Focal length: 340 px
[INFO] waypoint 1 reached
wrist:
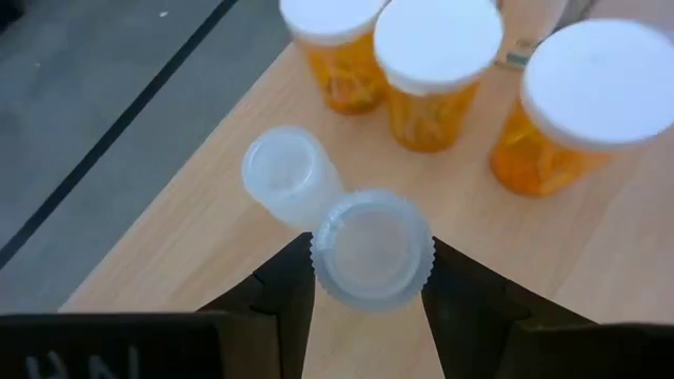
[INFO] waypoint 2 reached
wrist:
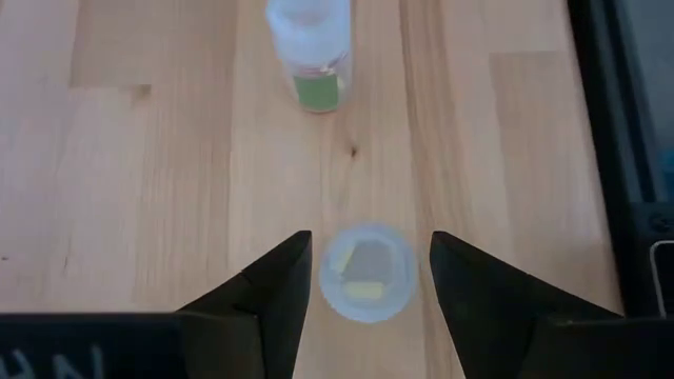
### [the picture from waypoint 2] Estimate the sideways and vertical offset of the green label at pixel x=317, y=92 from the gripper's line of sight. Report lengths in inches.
0.8 inches left and 1.8 inches up.

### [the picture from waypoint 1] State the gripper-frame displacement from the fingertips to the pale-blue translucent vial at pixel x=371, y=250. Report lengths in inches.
Should be 0.1 inches left, 0.5 inches up and 0.8 inches back.

